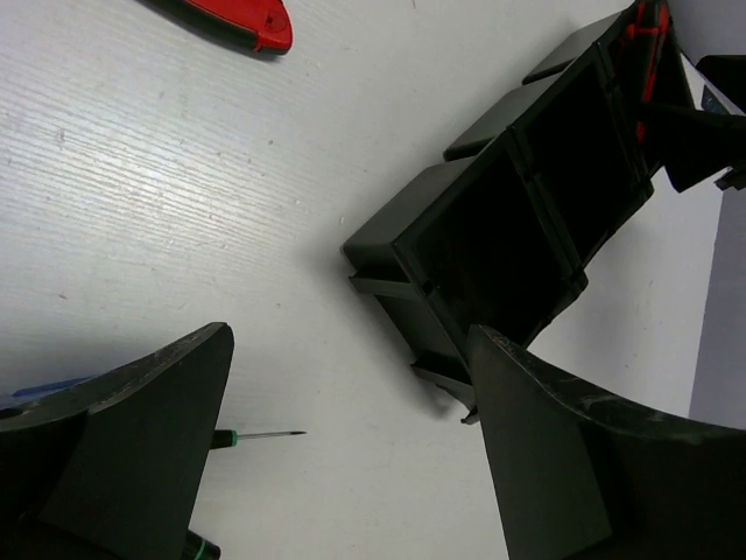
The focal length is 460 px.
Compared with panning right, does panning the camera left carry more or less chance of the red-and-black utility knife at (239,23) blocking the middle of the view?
more

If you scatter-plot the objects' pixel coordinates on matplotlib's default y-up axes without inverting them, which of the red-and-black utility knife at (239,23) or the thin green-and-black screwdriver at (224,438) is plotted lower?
the red-and-black utility knife

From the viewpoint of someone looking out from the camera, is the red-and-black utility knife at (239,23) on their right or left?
left

